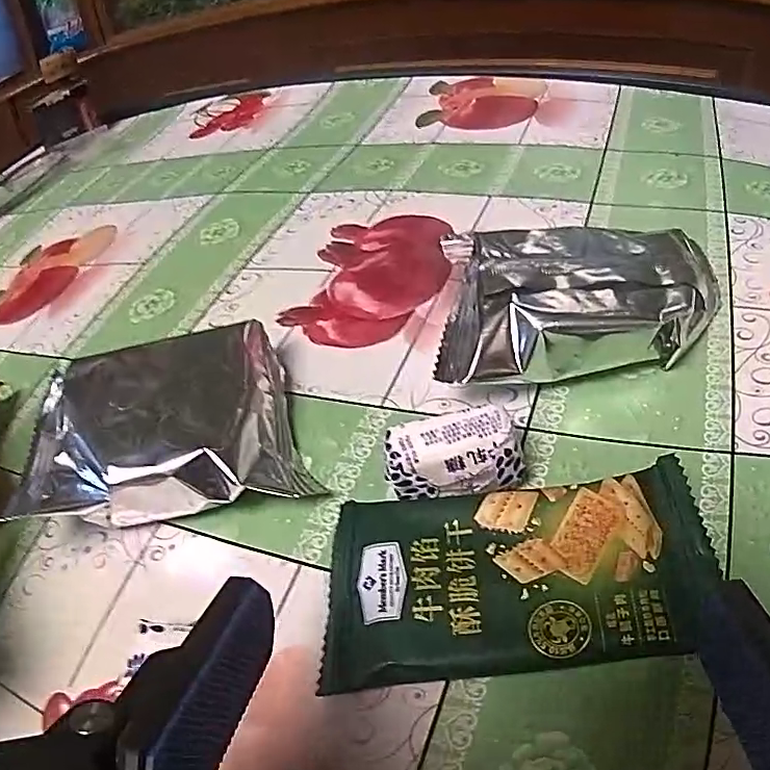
**If the dark green packet @ (555, 578) were shoved to the left across the picture, would it head toward the edge or the middle?**
the middle

**A person stands in front of the camera, facing it. Which of their hands, left or right, is nearer to the foil pouch @ (155, 432)?**
right

**A crop window is centered on the foil pouch @ (155, 432). To re-center it on the dark green packet @ (555, 578), which way should it slide, left or right?**
right

